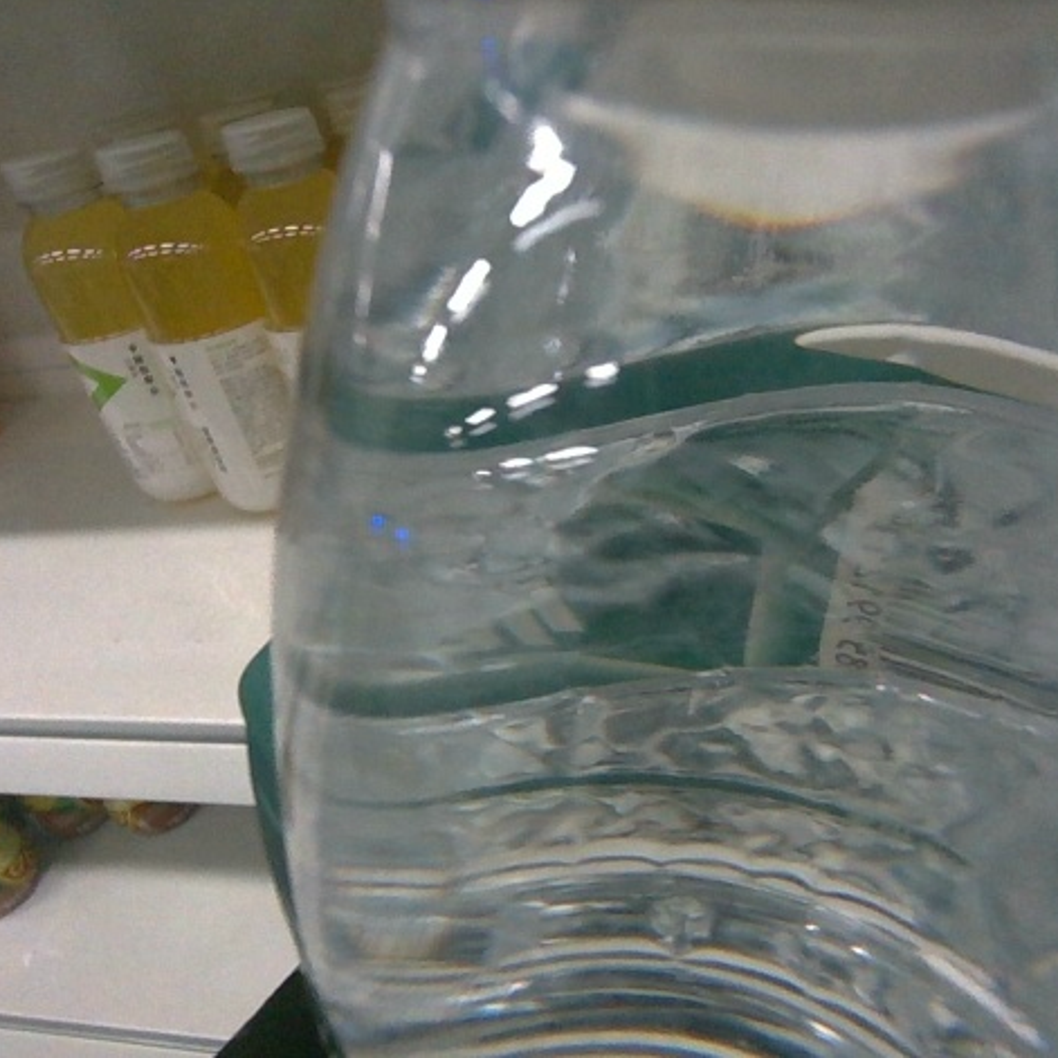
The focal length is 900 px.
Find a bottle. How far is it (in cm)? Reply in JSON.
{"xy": [73, 261], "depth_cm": 42.9}
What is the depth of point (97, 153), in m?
0.397
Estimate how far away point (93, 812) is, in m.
0.707
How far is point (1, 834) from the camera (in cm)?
65.3
